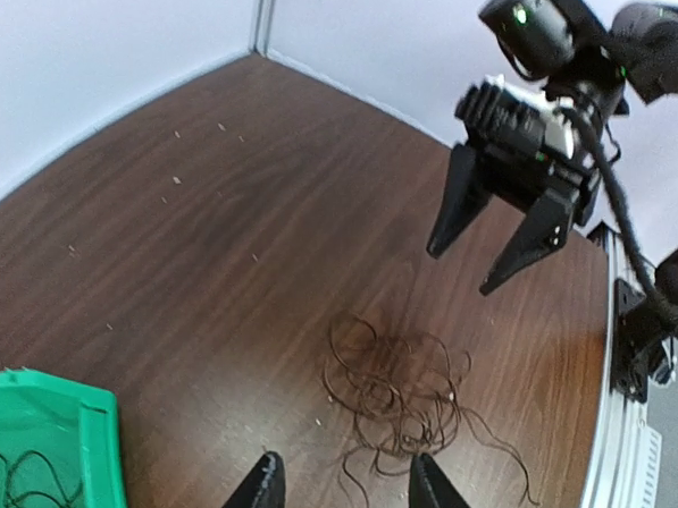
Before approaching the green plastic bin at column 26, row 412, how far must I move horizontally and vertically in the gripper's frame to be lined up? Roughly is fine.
23 cm left, then 8 cm down

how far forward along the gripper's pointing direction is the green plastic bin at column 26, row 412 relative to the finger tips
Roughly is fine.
around 7 cm

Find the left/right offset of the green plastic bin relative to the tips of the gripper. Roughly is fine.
23 cm left

